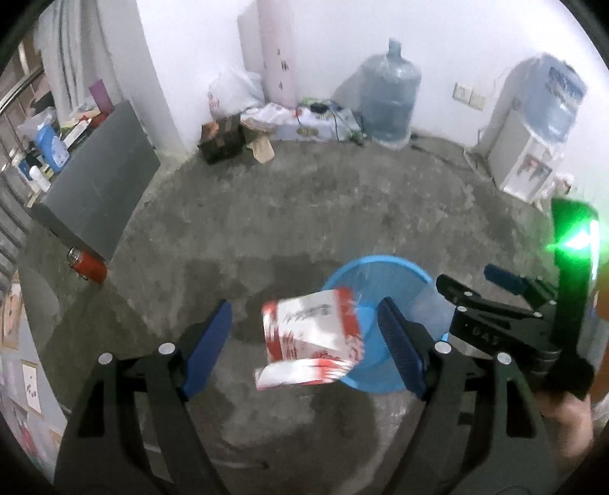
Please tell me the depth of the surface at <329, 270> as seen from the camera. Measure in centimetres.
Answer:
Roughly 66.3 centimetres.
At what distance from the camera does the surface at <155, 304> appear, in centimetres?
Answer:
The surface at <155, 304> sits about 61.2 centimetres away.
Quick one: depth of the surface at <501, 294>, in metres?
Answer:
0.578 metres from the camera.
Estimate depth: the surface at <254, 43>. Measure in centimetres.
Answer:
88.1 centimetres.
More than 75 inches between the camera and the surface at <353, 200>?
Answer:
no
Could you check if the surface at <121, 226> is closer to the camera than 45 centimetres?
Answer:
no
